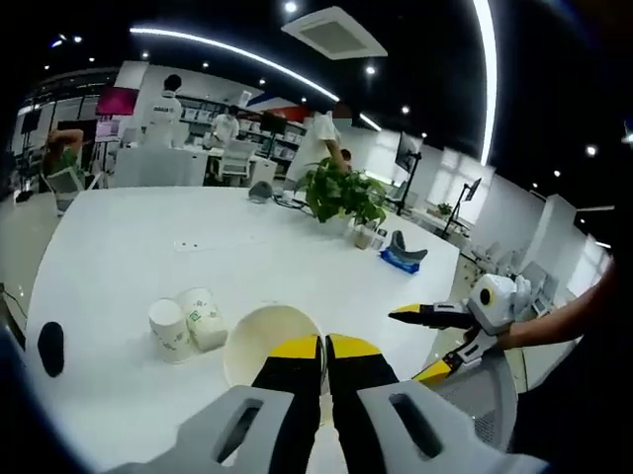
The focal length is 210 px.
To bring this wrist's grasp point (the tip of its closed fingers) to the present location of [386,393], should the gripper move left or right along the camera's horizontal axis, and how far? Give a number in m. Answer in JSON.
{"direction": "right", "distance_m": 0.023}

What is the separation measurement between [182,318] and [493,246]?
5.517 metres

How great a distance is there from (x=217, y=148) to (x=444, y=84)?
414.1 cm

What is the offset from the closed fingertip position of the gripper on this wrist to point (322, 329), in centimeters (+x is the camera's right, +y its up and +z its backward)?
(0.6, -13.6, -26.6)

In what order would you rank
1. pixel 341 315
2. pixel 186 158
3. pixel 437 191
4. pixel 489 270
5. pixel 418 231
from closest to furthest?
pixel 341 315 → pixel 186 158 → pixel 418 231 → pixel 489 270 → pixel 437 191

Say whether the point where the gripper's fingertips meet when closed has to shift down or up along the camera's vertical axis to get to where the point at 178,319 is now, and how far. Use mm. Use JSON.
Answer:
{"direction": "down", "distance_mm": 56}

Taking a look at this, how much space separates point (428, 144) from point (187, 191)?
6.111 metres

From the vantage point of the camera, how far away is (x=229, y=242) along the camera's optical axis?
1.897 ft

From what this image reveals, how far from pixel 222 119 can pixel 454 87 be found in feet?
13.996

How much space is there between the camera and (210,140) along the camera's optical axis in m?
3.200

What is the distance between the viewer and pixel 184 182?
0.894 m

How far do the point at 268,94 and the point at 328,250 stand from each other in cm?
607.1

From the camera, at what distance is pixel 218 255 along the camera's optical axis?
50.1cm

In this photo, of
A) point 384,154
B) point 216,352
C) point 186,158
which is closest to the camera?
point 216,352

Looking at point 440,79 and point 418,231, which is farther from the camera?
point 440,79

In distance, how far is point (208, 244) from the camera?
526mm

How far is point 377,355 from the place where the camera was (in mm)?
78

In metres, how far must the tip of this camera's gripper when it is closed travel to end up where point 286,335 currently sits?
0.030

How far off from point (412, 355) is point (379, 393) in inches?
16.70

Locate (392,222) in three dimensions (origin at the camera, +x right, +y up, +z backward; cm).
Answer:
(55.9, 10.8, -158.0)

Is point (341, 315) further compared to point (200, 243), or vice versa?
point (200, 243)

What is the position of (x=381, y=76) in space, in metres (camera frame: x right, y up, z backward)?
(1.136, 3.025, -2.972)

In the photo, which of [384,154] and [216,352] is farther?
[384,154]

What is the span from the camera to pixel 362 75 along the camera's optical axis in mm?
3154

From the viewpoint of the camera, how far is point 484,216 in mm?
4184

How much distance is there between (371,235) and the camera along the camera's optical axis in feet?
2.816

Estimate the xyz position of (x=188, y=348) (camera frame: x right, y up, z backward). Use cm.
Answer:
(-19.4, -16.3, -22.7)
